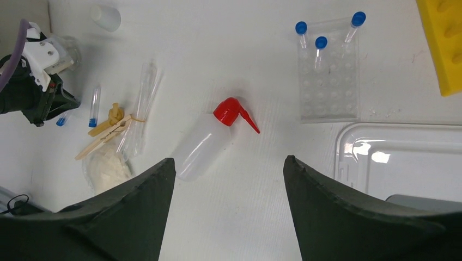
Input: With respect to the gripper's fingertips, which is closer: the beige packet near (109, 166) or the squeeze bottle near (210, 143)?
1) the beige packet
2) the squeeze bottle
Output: 2
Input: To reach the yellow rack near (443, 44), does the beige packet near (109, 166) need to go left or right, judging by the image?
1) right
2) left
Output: 1
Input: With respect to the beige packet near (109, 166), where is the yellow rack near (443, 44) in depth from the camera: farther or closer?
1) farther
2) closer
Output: 2
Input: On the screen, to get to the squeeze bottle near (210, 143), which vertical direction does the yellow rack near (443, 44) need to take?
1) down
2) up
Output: 1
